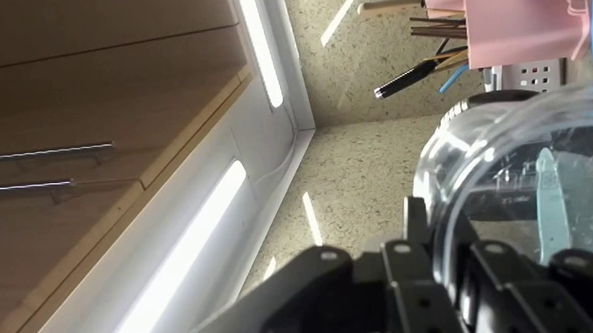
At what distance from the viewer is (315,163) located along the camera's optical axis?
1.14 m

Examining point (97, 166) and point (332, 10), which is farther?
point (332, 10)

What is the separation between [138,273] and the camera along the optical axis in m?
0.64

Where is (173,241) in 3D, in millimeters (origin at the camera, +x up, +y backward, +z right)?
(-108, -722, -174)

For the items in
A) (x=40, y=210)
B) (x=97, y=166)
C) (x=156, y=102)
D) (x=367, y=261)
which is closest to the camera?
(x=367, y=261)

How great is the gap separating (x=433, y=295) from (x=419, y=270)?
0.02m

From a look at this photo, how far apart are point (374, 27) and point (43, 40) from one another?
2.252ft

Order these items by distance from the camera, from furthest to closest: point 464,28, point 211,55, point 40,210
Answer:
point 211,55 → point 464,28 → point 40,210

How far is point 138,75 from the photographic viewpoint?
1.00m

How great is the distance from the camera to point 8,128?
0.93 metres

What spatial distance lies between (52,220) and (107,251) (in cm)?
6.9

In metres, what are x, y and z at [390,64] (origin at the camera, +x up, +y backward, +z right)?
(0.245, -1.174, 0.225)

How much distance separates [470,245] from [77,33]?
101.6 cm

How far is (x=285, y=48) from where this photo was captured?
4.003 feet

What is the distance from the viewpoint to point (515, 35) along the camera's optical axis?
0.69 m

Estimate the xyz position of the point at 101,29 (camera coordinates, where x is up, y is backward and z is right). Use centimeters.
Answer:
(25.7, -97.8, -36.2)

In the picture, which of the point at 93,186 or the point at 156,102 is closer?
the point at 93,186

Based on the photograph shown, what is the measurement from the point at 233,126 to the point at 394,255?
84.1cm

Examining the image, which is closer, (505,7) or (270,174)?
(505,7)

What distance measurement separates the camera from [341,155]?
1.14m

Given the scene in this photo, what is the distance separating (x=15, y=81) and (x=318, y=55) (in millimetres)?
651

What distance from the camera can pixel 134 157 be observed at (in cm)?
68.1

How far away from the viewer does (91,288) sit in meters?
0.55
